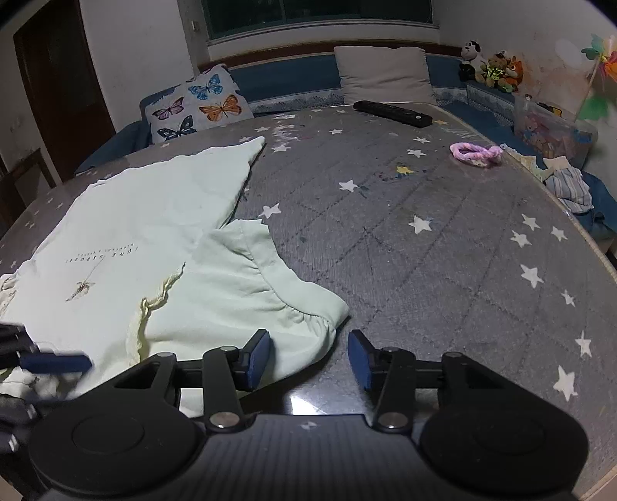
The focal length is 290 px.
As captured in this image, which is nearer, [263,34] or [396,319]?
[396,319]

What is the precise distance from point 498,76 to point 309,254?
198.8cm

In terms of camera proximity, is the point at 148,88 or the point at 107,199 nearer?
the point at 107,199

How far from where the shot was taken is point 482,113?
4.586 feet

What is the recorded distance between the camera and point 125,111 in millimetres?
1681

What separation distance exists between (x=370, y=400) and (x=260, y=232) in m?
0.148

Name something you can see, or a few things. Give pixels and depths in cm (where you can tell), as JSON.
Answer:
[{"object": "pale green T-shirt", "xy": [127, 231], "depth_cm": 30.3}, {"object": "butterfly pillow", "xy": [196, 102], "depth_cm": 141.1}, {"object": "frilled sleeve", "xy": [246, 293], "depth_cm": 19.9}, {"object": "grey star-patterned mattress", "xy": [424, 250], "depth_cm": 21.9}, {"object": "black remote", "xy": [393, 111], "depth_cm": 44.8}, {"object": "clear toy box", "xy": [551, 127]}]

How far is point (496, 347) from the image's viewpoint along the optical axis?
152mm

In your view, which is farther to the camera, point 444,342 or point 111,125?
point 111,125

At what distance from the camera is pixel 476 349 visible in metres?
0.154

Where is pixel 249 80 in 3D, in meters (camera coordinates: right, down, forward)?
(-0.382, -1.217, 1.559)

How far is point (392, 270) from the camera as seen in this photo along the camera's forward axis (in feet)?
0.688

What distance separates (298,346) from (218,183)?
0.257 meters

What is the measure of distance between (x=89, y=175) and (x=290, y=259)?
0.676m

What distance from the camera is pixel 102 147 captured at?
132.8 centimetres

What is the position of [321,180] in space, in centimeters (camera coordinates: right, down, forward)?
(1.5, -9.8, 31.6)

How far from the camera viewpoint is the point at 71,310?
217mm

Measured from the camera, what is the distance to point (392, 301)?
0.191 meters
